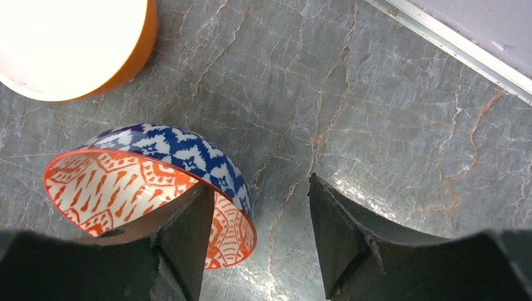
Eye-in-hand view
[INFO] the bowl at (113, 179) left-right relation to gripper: Left
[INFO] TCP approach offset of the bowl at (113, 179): 0.6 in
